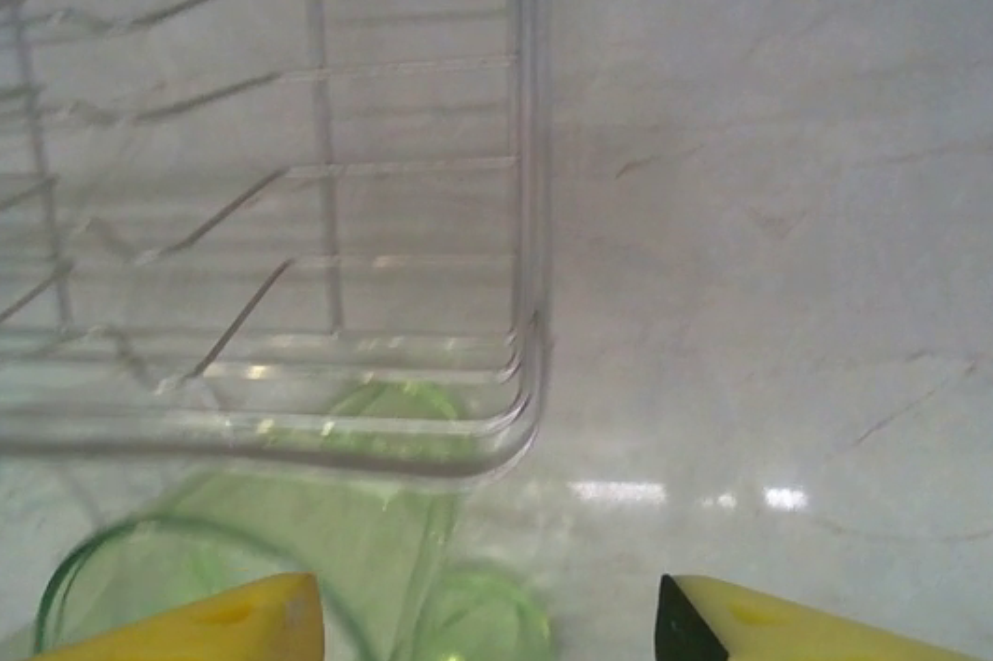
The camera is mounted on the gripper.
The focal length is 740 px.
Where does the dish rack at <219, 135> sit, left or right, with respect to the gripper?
Left
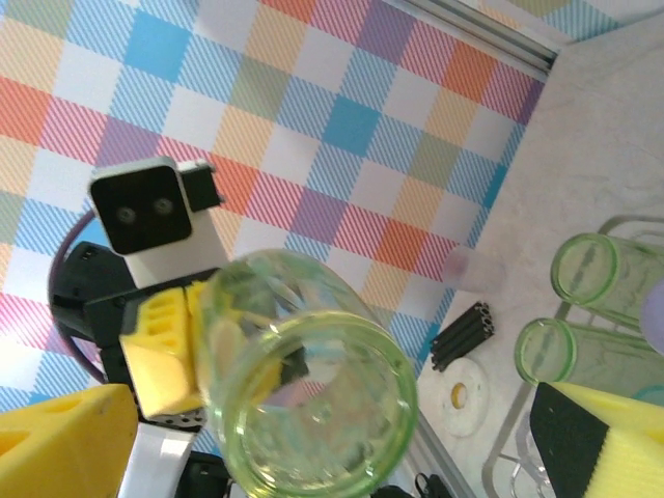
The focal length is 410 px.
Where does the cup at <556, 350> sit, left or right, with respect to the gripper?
Right
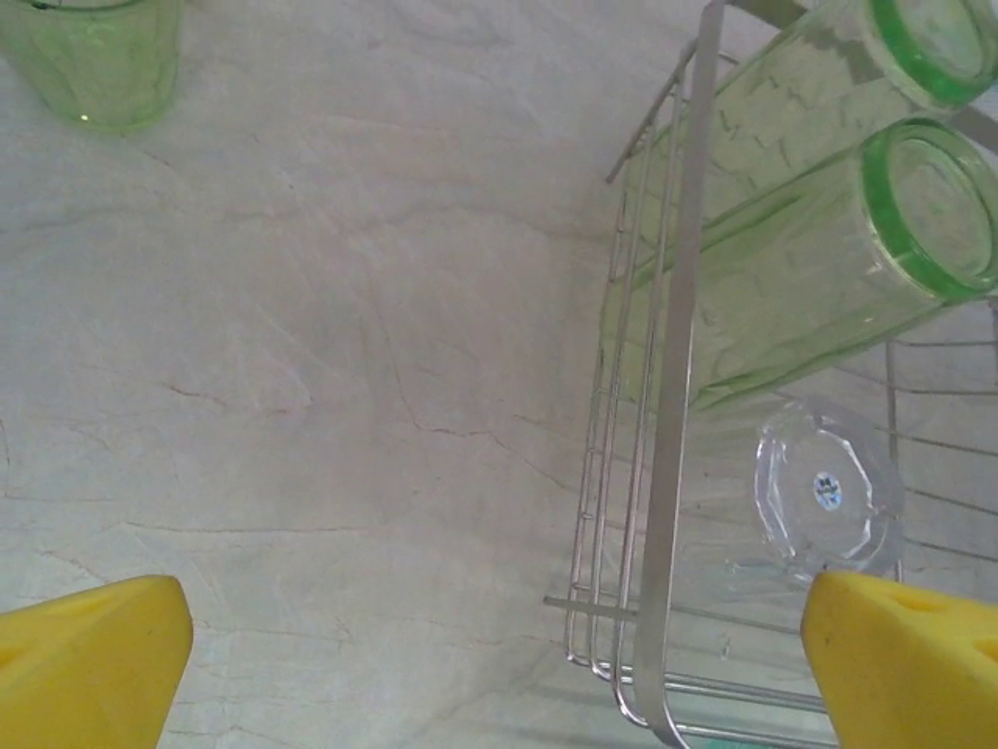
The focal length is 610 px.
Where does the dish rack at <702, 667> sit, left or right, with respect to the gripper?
Right
